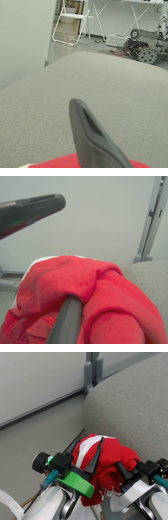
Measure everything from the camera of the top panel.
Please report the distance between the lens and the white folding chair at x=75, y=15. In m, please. 3.777 metres
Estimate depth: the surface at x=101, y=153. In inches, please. 3.2 inches
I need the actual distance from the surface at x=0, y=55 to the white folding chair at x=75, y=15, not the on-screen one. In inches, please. 116.1 inches
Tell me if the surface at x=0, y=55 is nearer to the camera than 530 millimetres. nope
